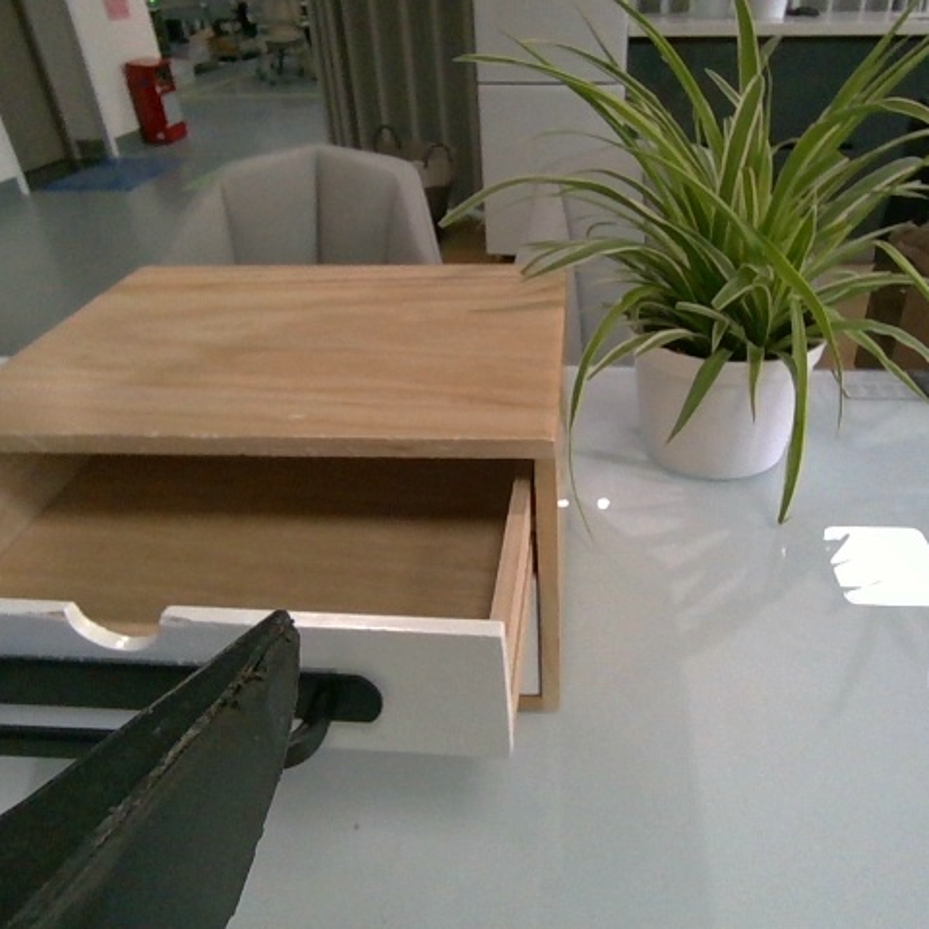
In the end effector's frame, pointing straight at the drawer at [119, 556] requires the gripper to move down.
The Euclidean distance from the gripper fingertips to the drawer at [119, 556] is 43.1 cm.
